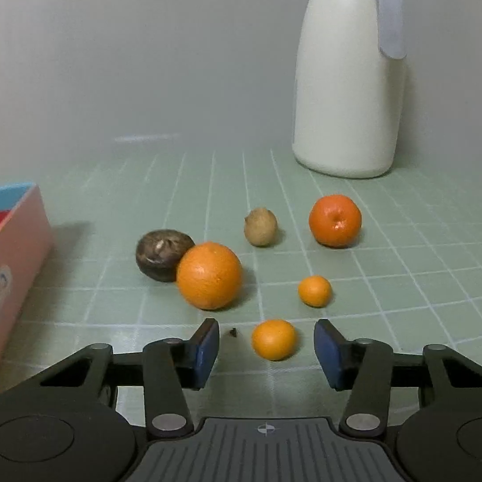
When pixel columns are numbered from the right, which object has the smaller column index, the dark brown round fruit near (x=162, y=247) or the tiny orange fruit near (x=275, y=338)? the tiny orange fruit
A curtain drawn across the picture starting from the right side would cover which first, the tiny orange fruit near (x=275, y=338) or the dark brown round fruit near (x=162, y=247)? the tiny orange fruit
